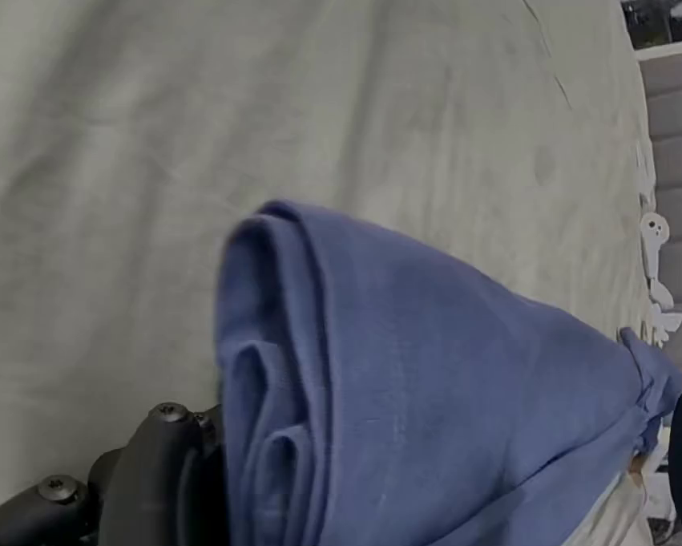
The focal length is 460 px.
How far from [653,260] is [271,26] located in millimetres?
911

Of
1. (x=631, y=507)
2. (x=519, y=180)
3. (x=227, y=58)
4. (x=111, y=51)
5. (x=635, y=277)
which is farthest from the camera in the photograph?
(x=635, y=277)

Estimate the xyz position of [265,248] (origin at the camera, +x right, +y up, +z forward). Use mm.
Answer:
(-15, 5, 93)

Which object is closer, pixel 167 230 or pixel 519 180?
pixel 167 230

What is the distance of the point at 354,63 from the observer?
0.13 meters

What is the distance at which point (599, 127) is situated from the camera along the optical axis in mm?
448

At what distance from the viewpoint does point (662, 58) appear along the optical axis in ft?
3.39

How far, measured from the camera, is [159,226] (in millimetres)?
86

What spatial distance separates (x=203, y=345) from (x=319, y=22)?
8.7cm

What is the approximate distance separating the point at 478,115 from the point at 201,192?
0.14 meters

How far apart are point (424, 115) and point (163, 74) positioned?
0.330 feet

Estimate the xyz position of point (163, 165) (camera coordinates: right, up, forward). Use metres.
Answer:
(-0.036, 0.019, 0.086)

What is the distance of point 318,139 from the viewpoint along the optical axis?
11.7 centimetres

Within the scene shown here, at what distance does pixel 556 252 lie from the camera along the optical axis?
279 millimetres

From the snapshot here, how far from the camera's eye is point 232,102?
97 millimetres

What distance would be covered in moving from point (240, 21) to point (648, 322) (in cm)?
90.0

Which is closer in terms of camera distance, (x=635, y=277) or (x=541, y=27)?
(x=541, y=27)

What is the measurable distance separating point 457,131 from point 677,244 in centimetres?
109.0

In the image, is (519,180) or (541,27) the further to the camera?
(541,27)

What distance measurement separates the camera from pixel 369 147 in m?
0.13

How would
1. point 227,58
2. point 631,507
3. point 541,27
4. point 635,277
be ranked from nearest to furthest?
point 227,58, point 541,27, point 631,507, point 635,277

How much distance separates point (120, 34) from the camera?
75 mm

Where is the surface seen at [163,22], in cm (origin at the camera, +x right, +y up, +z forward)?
(-4.0, 4.7, 8.2)
